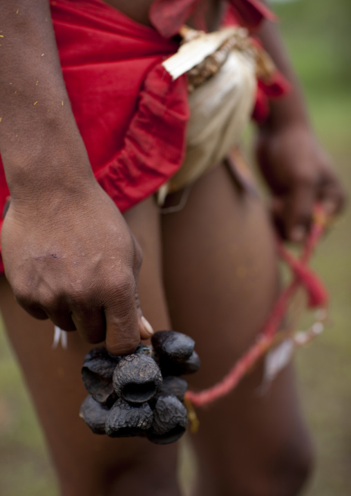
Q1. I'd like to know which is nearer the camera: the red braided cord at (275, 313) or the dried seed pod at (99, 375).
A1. the dried seed pod

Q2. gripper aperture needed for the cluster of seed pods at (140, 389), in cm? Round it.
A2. 9 cm

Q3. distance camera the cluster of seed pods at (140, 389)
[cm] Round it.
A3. 58 cm

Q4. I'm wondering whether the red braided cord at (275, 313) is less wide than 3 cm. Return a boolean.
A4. true

